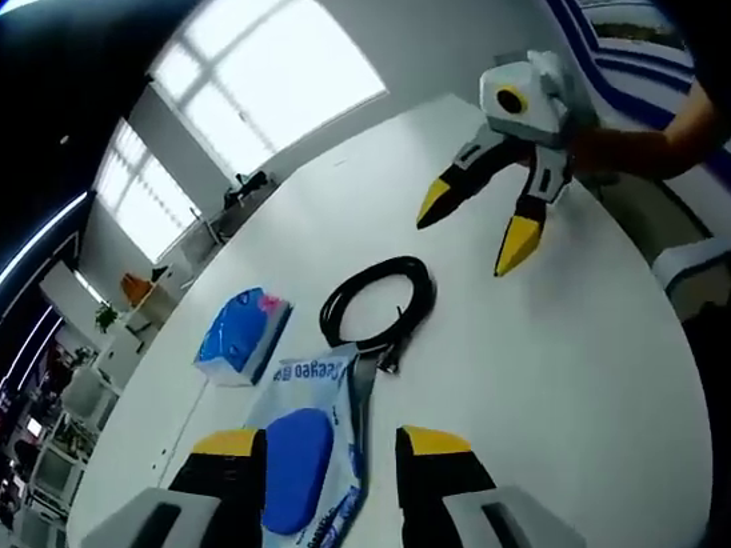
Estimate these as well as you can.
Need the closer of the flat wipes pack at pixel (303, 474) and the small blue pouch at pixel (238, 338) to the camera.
The flat wipes pack.
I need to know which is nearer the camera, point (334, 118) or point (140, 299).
Point (334, 118).
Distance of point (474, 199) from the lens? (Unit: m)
0.376 m.
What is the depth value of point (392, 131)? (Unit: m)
1.140 m.
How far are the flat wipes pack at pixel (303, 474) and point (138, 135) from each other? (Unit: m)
3.829 m.
